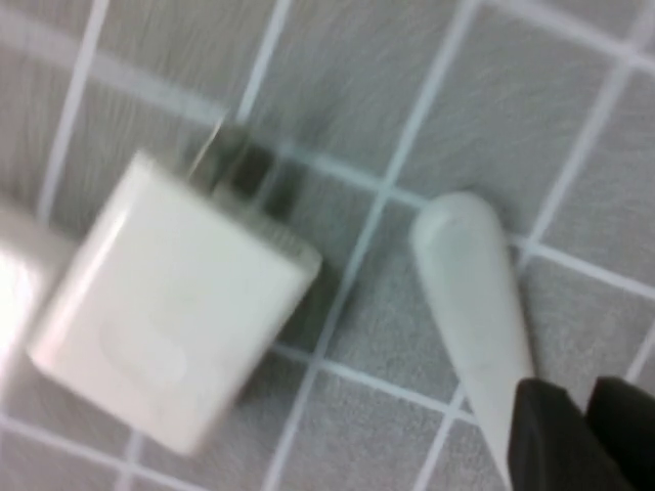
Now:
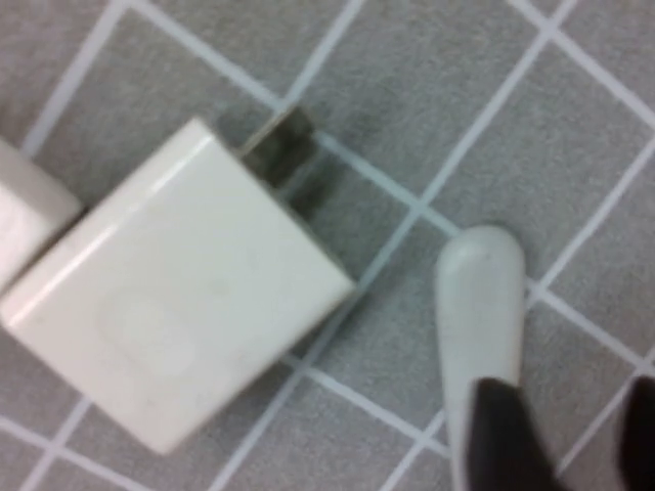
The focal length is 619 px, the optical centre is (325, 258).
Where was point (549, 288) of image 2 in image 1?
[541, 241]
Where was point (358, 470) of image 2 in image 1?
[393, 449]
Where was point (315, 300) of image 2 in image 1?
[278, 294]
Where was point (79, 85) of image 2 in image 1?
[64, 152]
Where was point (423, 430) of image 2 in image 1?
[448, 403]
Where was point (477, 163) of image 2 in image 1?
[432, 135]
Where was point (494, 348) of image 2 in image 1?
[491, 309]
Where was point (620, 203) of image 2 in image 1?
[595, 139]
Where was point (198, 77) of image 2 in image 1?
[158, 121]
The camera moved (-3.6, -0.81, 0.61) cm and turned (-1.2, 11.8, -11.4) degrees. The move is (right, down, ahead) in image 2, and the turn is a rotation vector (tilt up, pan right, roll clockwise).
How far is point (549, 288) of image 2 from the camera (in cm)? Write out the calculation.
Match in image 1: (541, 241)
Lens distortion: small
Corrected for the turn = (541, 241) rotated by (1.2, -11.8, 11.4) degrees = (407, 258)
Parallax in x = 407 - 549 = -142 px
Pixels from centre = 407 - 325 = 82 px
Depth = (focal length * move right - pixels from centre * move ahead) / parallax = (619 * (-3.6) - 82 * 0.61) / (-142) = (-2228.4 - 50.02) / (-142) = -2278.42 / (-142) = 16.0 cm
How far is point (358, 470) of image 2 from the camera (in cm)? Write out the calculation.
Match in image 1: (393, 449)
Lens distortion: small
Corrected for the turn = (393, 449) rotated by (1.2, -11.8, 11.4) degrees = (228, 433)
Parallax in x = 228 - 358 = -130 px
Pixels from centre = 228 - 325 = -97 px
Depth = (focal length * move right - pixels from centre * move ahead) / parallax = (619 * (-3.6) - (-97) * 0.61) / (-130) = (-2228.4 - (-59.17)) / (-130) = -2169.23 / (-130) = 16.7 cm
